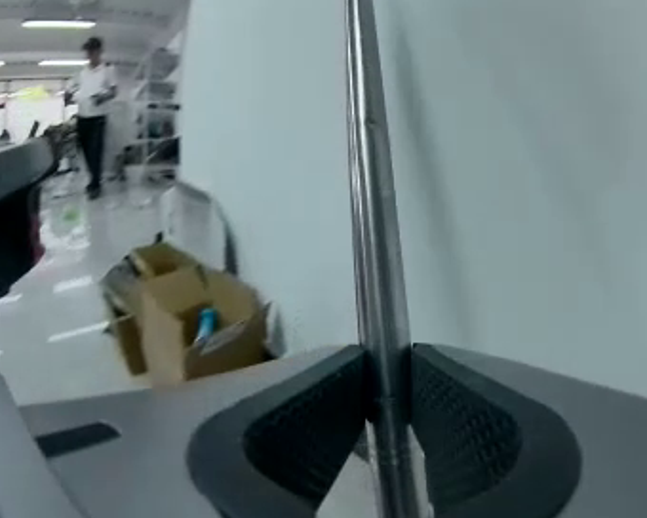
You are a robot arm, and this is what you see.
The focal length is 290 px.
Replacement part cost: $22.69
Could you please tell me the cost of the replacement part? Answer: $22.69
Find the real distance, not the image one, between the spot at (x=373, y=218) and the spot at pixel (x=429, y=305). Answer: 17.6 cm
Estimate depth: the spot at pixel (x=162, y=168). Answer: 345.2 cm
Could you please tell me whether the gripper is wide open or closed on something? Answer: Closed on a metal pole
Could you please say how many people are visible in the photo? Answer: There is one person visible.
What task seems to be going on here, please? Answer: Gripping a metal pole
